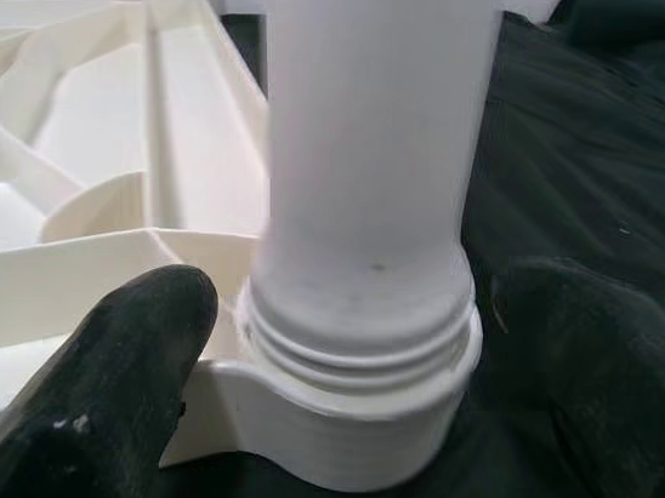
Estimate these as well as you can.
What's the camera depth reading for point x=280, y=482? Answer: 98 mm
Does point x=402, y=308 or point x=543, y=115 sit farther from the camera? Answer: Point x=543, y=115
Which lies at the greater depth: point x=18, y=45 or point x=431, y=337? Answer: Point x=18, y=45
